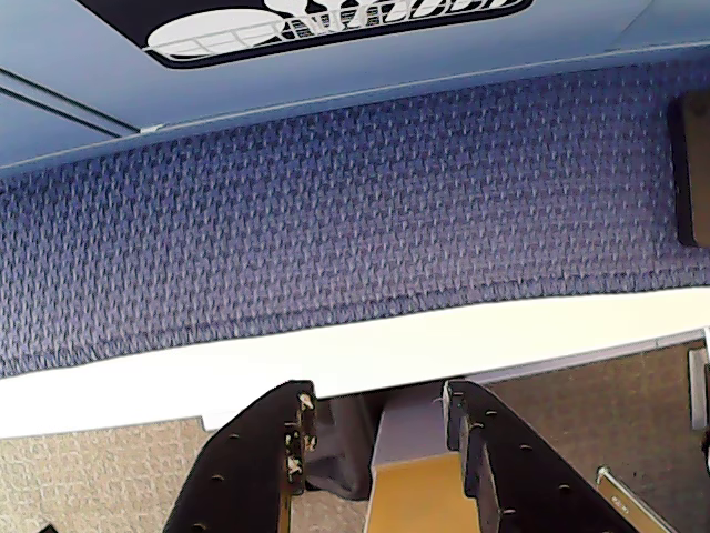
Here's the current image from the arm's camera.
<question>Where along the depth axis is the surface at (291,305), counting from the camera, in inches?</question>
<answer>13.1 inches from the camera.</answer>
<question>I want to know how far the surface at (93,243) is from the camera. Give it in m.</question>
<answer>It's about 0.330 meters away.</answer>
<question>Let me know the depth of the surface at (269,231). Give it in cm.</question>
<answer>Looks like 32.9 centimeters.</answer>
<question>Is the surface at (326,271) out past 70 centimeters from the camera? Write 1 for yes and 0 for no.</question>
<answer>0</answer>
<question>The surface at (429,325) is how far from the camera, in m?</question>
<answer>Estimated at 0.351 meters.</answer>
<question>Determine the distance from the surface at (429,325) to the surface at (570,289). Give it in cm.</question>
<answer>Roughly 6.9 centimeters in a straight line.</answer>
